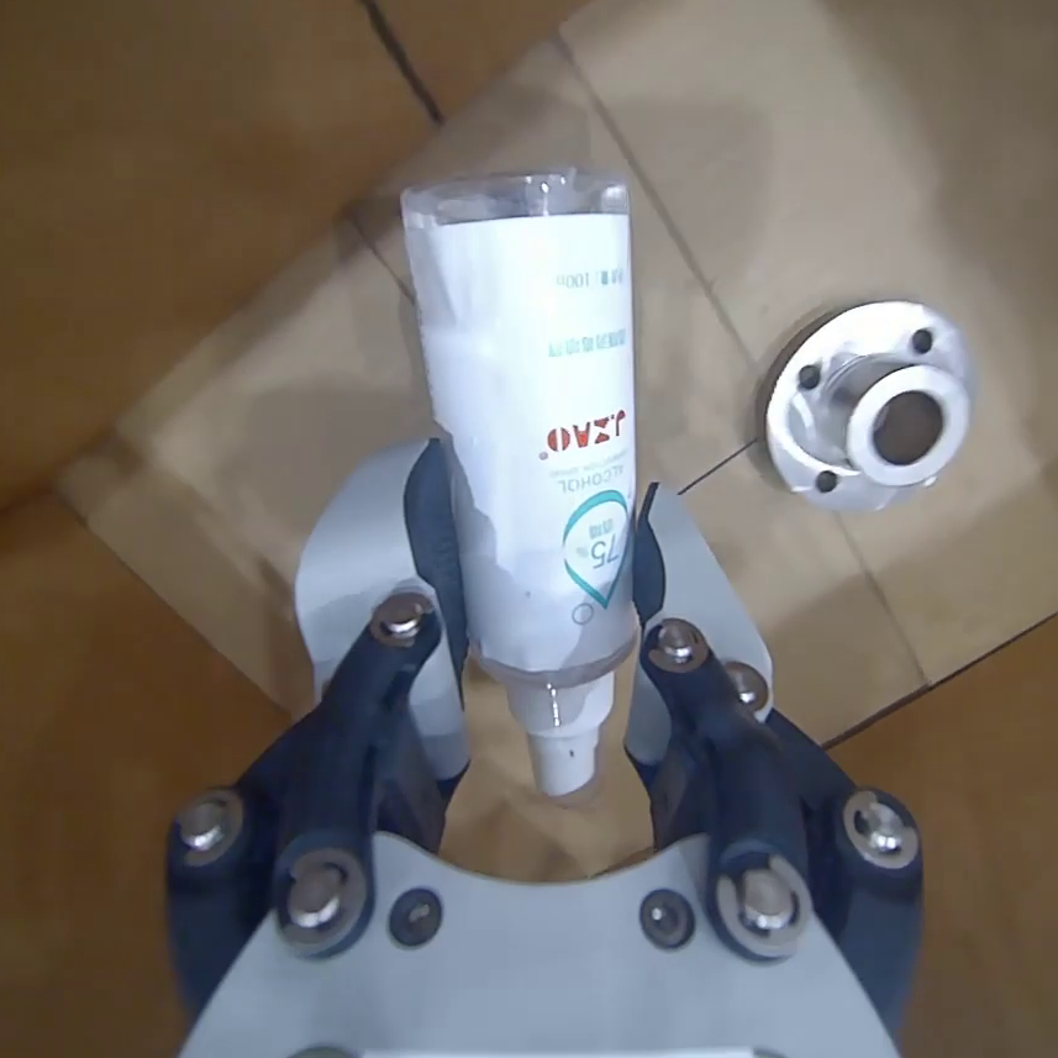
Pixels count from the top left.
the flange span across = 4.9cm
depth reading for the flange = 14.0cm
